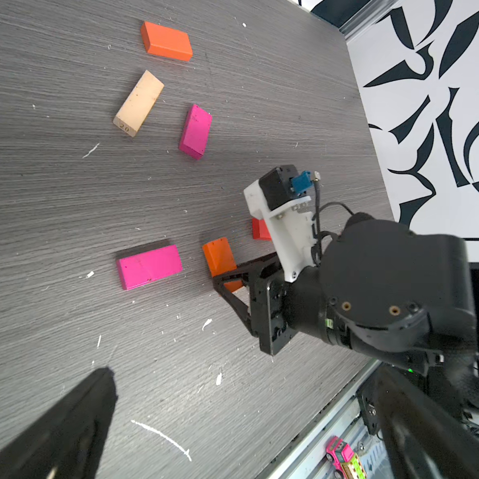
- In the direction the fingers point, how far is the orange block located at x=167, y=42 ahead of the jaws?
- 34.0 cm
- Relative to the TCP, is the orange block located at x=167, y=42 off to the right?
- no
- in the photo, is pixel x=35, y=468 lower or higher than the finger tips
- lower
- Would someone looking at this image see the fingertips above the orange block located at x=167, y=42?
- no
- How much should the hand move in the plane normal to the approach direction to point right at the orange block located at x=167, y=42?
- left by 8.8 cm, up by 13.4 cm
